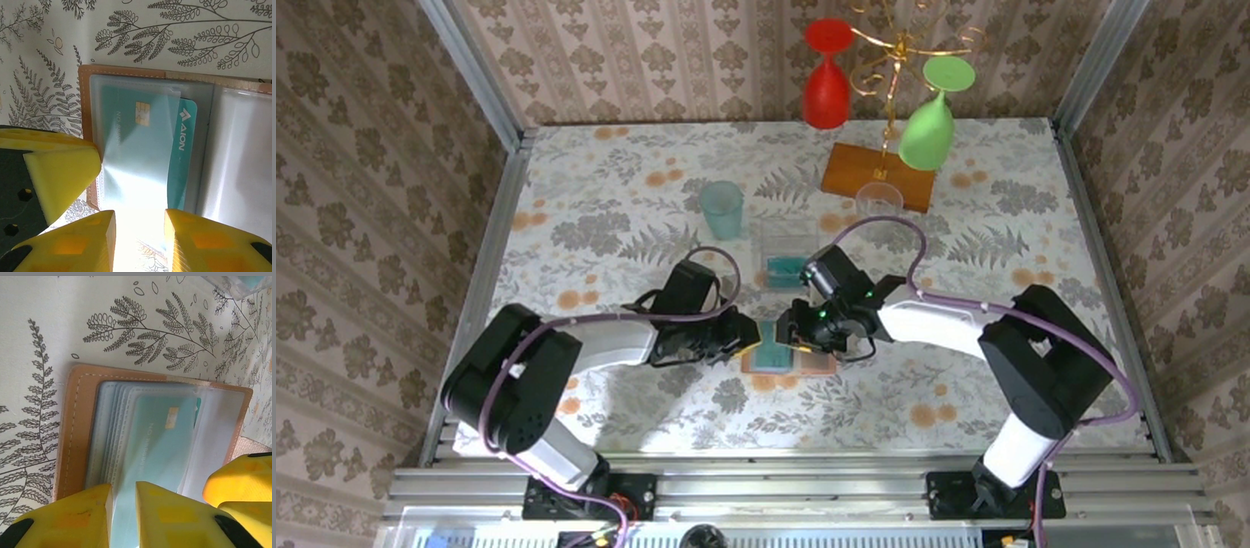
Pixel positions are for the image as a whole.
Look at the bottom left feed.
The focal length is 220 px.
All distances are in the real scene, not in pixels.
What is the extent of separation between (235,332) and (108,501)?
15.7 cm

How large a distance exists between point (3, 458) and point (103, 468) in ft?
0.124

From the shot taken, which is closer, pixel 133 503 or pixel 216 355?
pixel 133 503

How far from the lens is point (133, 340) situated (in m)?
0.095

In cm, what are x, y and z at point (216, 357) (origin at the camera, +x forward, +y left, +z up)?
(16.1, -5.7, 3.9)

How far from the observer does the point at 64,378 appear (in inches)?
2.99

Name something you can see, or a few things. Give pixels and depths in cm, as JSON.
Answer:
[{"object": "credit card", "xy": [157, 440], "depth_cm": 10.6}]

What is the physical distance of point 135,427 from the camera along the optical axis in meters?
0.091

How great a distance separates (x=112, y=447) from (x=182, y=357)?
71mm

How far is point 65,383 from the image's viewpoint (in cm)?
7.7

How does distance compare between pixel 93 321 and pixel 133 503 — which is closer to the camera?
pixel 93 321

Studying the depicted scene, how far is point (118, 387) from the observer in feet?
0.273

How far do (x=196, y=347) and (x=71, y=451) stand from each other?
9.9cm

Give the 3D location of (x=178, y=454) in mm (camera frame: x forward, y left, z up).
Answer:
(125, -23, -23)

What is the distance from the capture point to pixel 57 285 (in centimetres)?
6.5

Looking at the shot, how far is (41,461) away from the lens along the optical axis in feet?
0.257

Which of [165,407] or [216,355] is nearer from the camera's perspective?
[165,407]

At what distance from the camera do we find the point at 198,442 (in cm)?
15.7
